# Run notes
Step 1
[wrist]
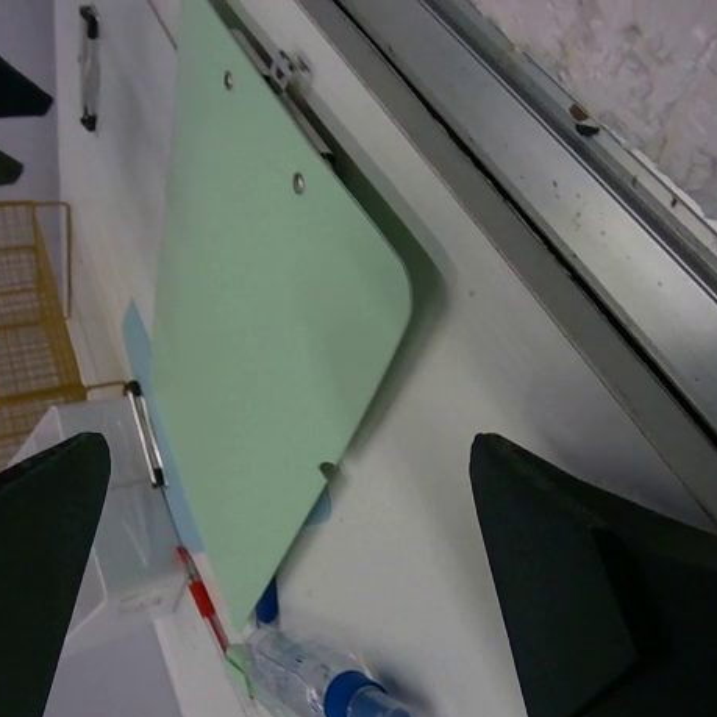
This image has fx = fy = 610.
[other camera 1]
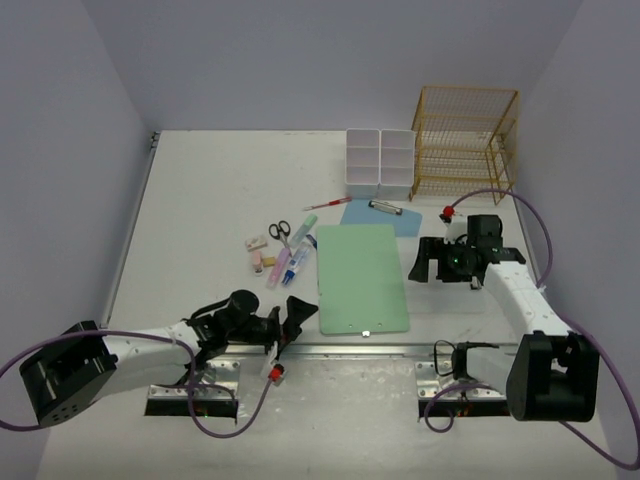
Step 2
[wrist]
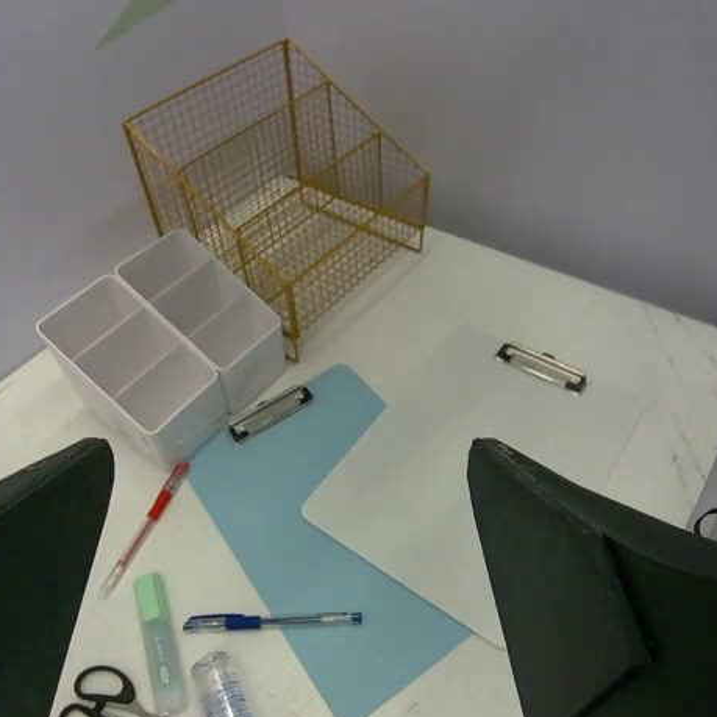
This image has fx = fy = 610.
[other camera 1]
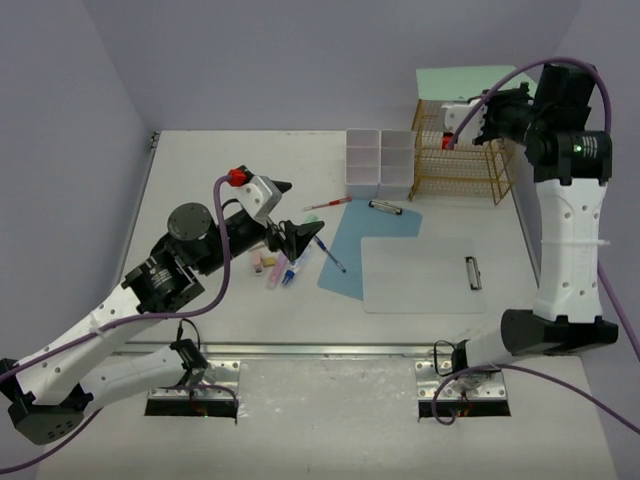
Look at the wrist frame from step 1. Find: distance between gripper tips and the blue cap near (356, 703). 13.6 cm
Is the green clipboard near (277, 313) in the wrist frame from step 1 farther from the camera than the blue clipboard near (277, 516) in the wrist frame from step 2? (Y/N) N
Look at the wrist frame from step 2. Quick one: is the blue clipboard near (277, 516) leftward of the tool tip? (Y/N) Y
